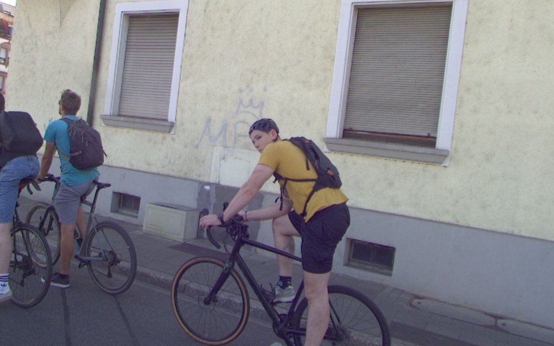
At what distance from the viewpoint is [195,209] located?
25.2 ft

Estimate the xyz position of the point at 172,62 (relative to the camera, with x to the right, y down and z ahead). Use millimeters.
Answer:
(-1731, -1767, 8197)

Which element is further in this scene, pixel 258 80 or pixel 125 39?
pixel 125 39

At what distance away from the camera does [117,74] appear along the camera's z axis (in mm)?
8491

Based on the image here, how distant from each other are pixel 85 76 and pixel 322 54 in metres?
4.39

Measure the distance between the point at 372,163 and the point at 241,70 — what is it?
2313 millimetres

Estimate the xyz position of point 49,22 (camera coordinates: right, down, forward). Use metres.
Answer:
(-4.31, -2.75, 9.10)

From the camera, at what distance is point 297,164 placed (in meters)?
3.69

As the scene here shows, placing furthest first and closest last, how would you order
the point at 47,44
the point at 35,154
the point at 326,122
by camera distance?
the point at 47,44 > the point at 326,122 > the point at 35,154

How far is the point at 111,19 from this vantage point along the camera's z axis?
8529 mm

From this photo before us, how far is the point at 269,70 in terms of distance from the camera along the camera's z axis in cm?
734

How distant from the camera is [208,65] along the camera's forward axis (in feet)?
25.3

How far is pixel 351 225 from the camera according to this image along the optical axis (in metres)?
3.67

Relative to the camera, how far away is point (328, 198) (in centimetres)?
362

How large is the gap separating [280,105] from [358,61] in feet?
3.92

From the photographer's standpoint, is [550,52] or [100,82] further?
[100,82]

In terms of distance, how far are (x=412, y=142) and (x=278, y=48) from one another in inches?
86.4

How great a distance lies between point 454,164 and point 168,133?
13.6ft

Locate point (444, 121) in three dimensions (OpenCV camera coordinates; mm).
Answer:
(1975, -606, 6434)

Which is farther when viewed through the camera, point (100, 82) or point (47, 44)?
point (47, 44)

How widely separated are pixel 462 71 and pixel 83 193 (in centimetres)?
457

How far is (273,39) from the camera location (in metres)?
7.31

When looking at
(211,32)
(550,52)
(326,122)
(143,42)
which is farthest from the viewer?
(143,42)
